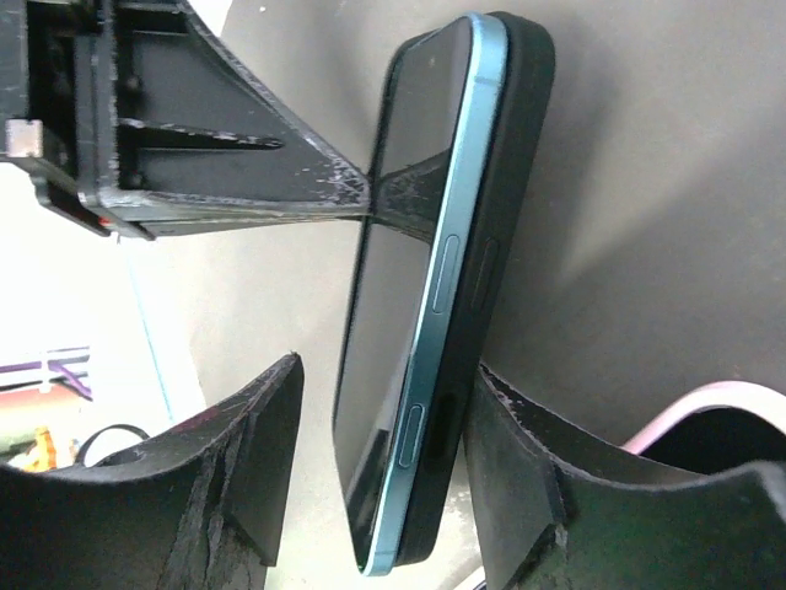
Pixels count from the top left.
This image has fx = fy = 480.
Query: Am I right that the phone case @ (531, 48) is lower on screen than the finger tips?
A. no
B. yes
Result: A. no
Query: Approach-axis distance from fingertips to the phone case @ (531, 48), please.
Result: 16 millimeters
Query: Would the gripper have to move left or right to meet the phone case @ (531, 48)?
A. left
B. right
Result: B. right
